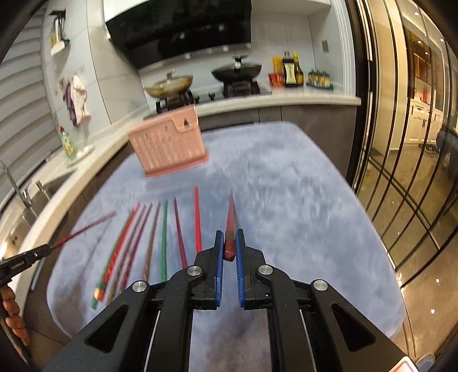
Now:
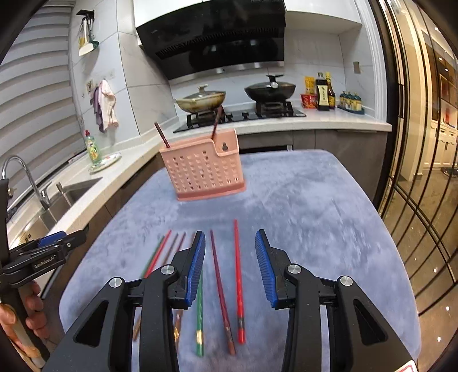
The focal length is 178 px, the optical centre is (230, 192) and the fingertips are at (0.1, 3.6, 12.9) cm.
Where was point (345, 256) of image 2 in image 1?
[303, 211]
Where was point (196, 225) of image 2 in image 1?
[162, 195]
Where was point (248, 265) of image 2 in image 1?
[206, 224]
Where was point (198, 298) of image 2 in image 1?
[162, 258]
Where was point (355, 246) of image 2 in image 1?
[313, 201]
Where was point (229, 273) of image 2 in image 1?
[189, 233]
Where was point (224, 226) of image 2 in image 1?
[186, 193]
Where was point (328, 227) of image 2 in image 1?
[285, 186]
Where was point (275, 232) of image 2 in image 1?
[232, 193]
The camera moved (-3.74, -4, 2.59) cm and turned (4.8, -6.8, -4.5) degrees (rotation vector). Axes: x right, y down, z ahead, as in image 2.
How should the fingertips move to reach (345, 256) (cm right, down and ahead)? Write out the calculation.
In image 1: (303, 211)
Lens distortion: too large to triangulate
Depth by eye ≈ 22.6 cm
Right of the camera ≈ 18.5 cm
Down from the camera ≈ 10.3 cm
Offset = (right, down, depth) − fingertips = (18.5, 10.3, 22.6) − (0.1, 3.6, 12.9) = (18.4, 6.7, 9.7) cm
Between the fingers? no
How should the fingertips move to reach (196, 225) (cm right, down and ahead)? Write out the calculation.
In image 1: (162, 195)
Lens distortion: small
With the camera's turn undone = (162, 195) rotated by (-4.8, 6.8, 4.5) degrees = (184, 205)
Shift in y = 205 − 225 = -20 px
Pixels from centre = 205 − 192 = 13 px
Depth = (focal length × move down − pixels from centre × move ahead) ÷ shift = (178 × (-4) − 13 × 2.59) ÷ (-20) = (-712 − 33.67) ÷ (-20) = -745.67 ÷ (-20) = 37.3 cm
Right of the camera ≈ -7.2 cm
Down from the camera ≈ 7.1 cm
Offset = (right, down, depth) − fingertips = (-7.2, 7.1, 37.3) − (0.1, 3.6, 12.9) = (-7.3, 3.5, 24.4) cm
Between the fingers? no
